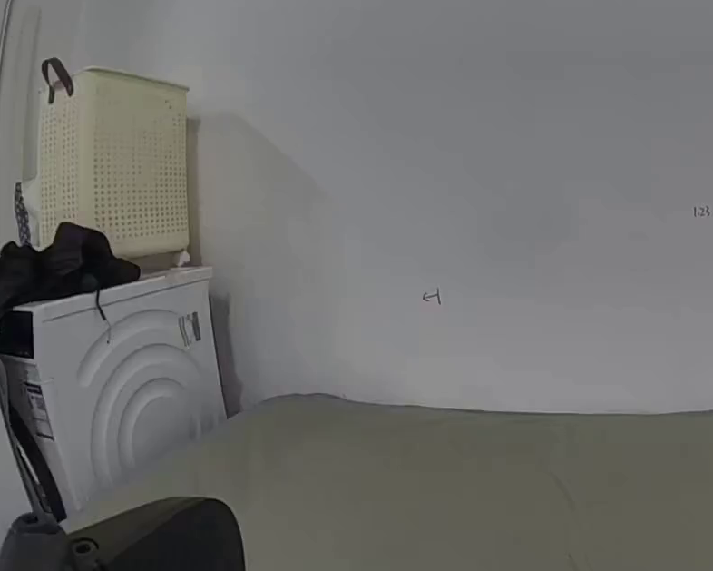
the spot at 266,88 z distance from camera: 138 cm
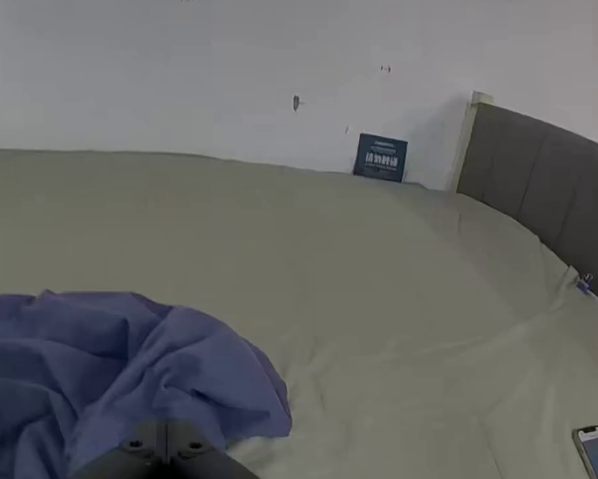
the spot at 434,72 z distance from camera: 114 cm
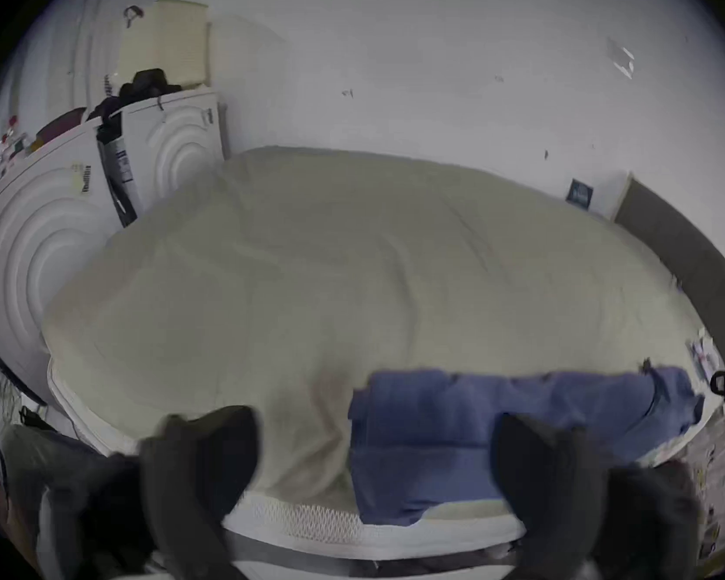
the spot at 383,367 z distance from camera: 25 cm
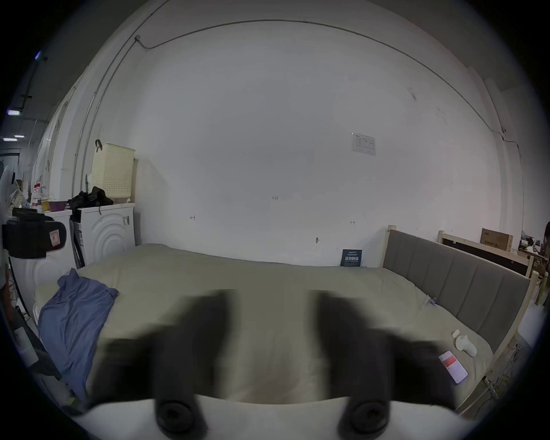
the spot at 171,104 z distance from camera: 107 cm
